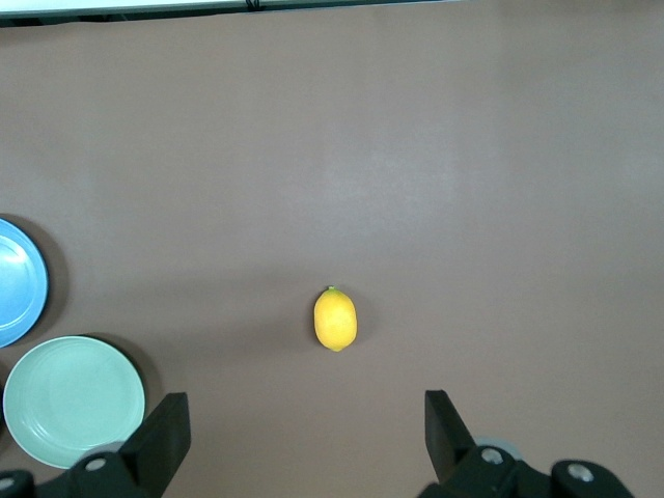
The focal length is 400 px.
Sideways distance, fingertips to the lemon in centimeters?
1.6 centimeters right

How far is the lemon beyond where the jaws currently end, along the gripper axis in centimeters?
about 38.0 centimeters

